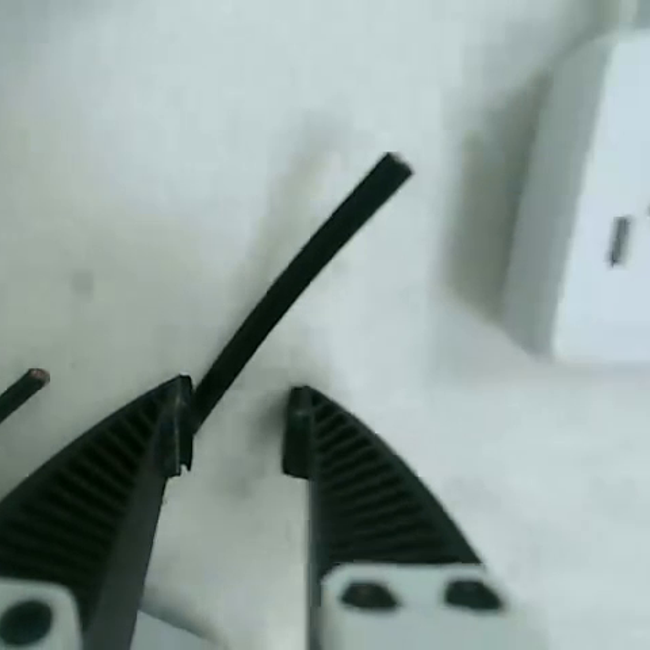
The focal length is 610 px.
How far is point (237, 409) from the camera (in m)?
0.140
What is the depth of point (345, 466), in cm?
10.5
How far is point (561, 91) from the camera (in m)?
0.110
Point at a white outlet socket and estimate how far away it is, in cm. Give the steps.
Location: (589, 203)
Endpoints: (580, 50), (580, 362)
Span in pixels = 362 - 50 = 312 px
Real span ≈ 5.4 cm
Depth = focal length · real span / span in pixels = 610 · 5.4 / 312 = 10.6 cm
